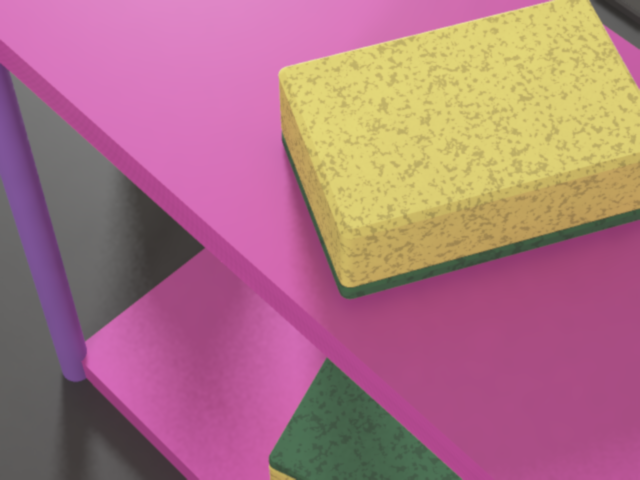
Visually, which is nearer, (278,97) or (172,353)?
(278,97)

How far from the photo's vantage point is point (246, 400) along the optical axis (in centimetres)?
69.9

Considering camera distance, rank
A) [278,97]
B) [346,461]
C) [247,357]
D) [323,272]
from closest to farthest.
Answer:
[323,272], [278,97], [346,461], [247,357]

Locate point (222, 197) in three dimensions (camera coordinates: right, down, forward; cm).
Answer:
(-3.1, -1.3, 47.1)

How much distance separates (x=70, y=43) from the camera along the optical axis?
0.507 metres

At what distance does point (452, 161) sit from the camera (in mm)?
434

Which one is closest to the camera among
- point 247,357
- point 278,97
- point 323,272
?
point 323,272

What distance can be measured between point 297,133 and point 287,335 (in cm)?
28.1

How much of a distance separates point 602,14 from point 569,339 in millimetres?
450

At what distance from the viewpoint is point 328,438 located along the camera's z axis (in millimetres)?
656

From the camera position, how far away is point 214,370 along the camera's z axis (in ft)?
2.322

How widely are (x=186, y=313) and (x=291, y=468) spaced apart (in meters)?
0.113

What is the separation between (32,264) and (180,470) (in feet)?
0.415

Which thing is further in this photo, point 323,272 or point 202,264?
point 202,264

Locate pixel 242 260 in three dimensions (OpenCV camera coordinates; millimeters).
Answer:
(-24, 6, 462)

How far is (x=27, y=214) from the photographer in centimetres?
60.5

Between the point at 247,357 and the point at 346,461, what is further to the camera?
the point at 247,357

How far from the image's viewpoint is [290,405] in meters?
0.697

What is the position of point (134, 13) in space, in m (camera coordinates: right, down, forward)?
(-0.064, -0.078, 0.515)

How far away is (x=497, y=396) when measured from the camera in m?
0.432

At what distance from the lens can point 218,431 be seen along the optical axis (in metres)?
0.690

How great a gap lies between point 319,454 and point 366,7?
0.222m

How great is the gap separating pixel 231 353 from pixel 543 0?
26.8 centimetres
